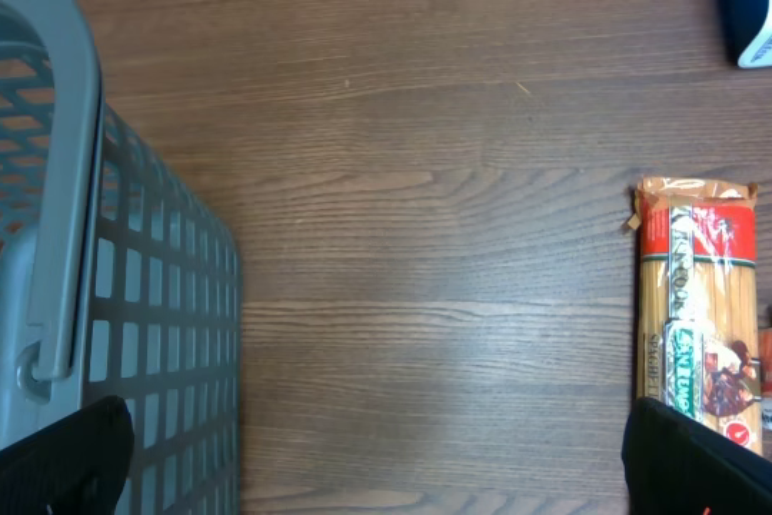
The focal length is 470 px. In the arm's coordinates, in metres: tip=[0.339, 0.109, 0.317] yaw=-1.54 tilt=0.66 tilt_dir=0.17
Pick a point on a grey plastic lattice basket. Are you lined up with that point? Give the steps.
Grey plastic lattice basket: pixel (77, 283)
Going straight down, the gripper lands at: (408, 370)
Gap right in the image ≈ -0.108 m
Gap up in the image ≈ 0.037 m
Image right, in the arm's axes = (cos(yaw), sin(yaw)) = (cos(-1.54), sin(-1.54)) = (0.031, -1.000)
Image up, in the arm's axes = (-sin(yaw), cos(yaw)) = (1.000, 0.031)
Move = gap right × image right + gap up × image up = -0.108 × (0.031, -1.000) + 0.037 × (1.000, 0.031) = (0.034, 0.109) m
Target = tip + move = (0.339, 0.109) + (0.034, 0.109) = (0.373, 0.218) m
Length of the move = √(0.034² + 0.109²) = 0.114 m
Lined up (within 0.02 m)? 0.114 ≥ 0.02, so no
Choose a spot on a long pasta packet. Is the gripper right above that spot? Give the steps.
Long pasta packet: pixel (698, 355)
Going straight down, the gripper lands at: (408, 370)
Gap right in the image ≈ 0.226 m
Gap up in the image ≈ 0.014 m
Image right, in the arm's axes = (cos(yaw), sin(yaw)) = (cos(-1.54), sin(-1.54)) = (0.031, -1.000)
Image up, in the arm's axes = (-sin(yaw), cos(yaw)) = (1.000, 0.031)
Move = gap right × image right + gap up × image up = 0.226 × (0.031, -1.000) + 0.014 × (1.000, 0.031) = (0.021, -0.226) m
Target = tip + move = (0.339, 0.109) + (0.021, -0.226) = (0.360, -0.117) m
Length of the move = √(0.021² + (-0.226)²) = 0.227 m
Lined up (within 0.02 m)? 0.227 ≥ 0.02, so no
